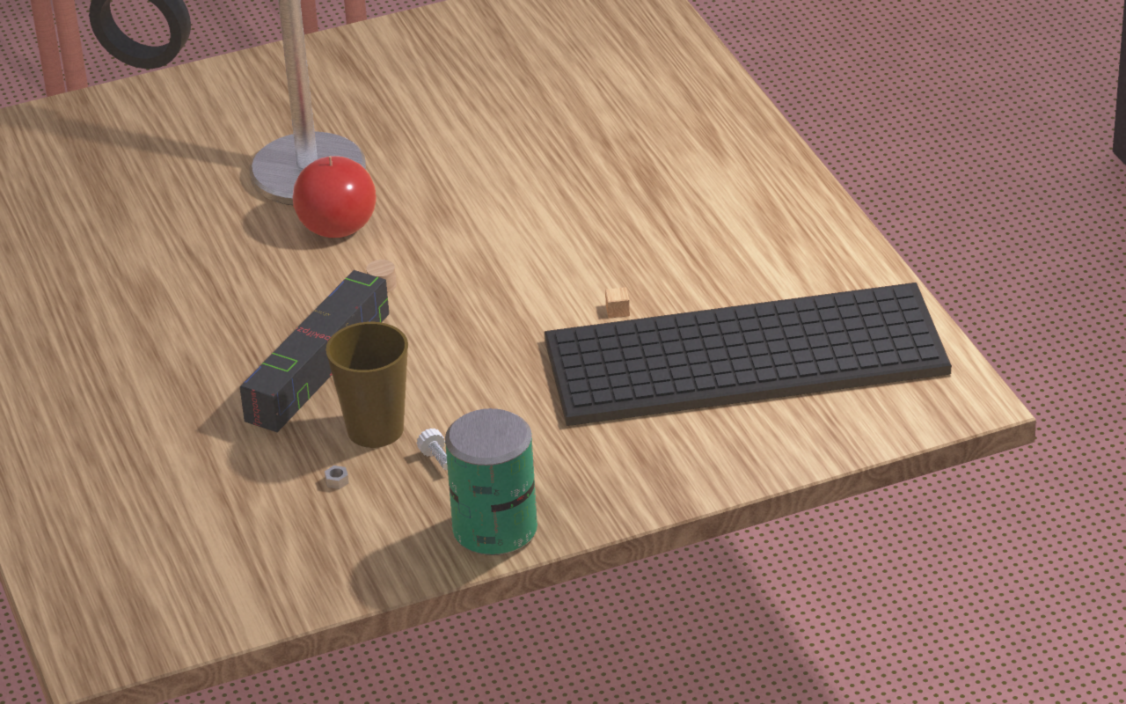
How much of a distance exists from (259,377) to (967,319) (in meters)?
1.446

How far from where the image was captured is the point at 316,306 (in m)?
3.014

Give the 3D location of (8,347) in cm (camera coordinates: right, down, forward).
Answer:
(-52.6, -0.5, 298.4)

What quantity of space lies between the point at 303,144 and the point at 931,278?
123.6 cm

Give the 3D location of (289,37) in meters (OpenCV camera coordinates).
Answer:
(-0.267, -0.308, 3.078)

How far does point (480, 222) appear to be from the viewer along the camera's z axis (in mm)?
3112

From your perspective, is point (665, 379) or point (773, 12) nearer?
point (665, 379)

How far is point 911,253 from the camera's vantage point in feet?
13.725

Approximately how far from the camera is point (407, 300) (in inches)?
118.72

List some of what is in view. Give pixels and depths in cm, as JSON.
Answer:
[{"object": "block", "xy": [617, 302], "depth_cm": 296.8}, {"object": "can", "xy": [491, 481], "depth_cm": 266.4}]

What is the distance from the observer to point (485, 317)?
2.989 meters

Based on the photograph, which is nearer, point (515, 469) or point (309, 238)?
point (515, 469)

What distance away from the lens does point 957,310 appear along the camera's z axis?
4.081 metres

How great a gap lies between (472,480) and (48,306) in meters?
0.576

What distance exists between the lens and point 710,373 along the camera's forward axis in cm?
288.0

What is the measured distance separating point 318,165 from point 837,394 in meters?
0.570

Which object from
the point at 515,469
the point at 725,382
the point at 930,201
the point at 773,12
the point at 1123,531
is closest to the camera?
the point at 515,469

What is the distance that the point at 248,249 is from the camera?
10.146ft
